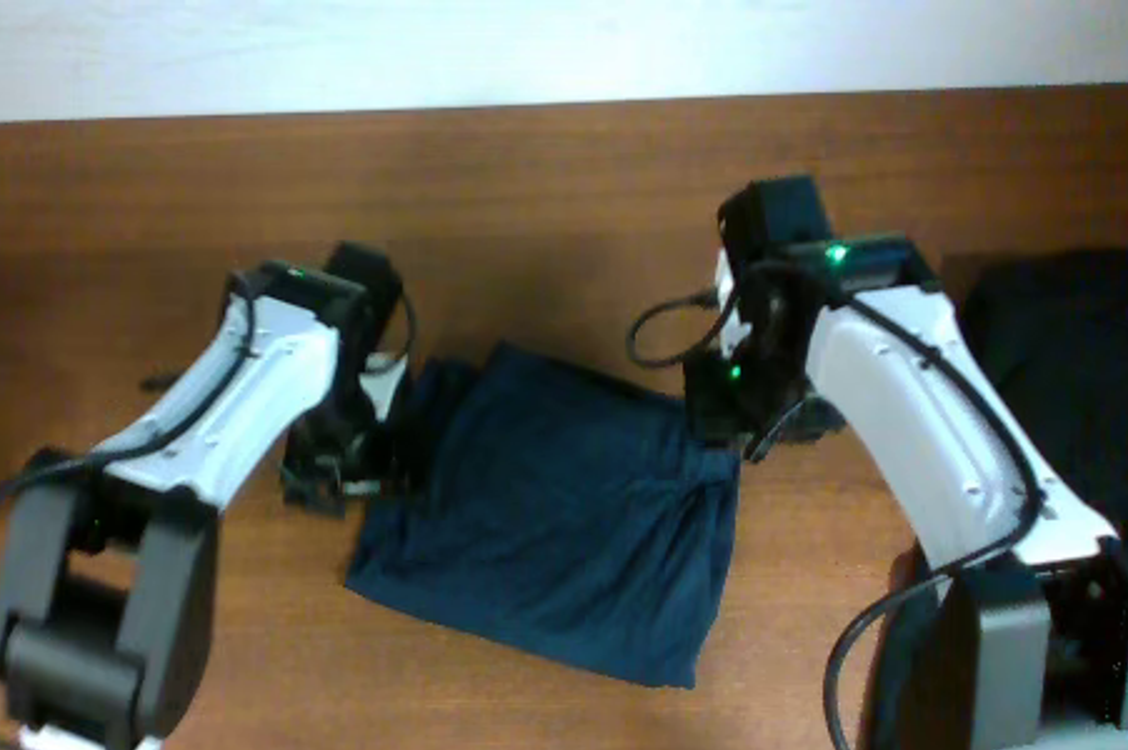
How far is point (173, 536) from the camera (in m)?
0.502
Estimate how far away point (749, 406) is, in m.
0.752
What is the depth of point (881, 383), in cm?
55.7
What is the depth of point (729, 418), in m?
0.776
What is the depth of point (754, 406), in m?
0.747
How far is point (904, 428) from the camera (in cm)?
54.0
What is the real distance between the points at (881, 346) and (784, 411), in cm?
17.8
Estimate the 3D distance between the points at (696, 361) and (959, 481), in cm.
29.9
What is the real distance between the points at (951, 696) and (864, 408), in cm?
15.8
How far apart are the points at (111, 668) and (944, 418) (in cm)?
40.0
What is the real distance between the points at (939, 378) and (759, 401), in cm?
19.6
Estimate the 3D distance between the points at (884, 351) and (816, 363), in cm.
5.3
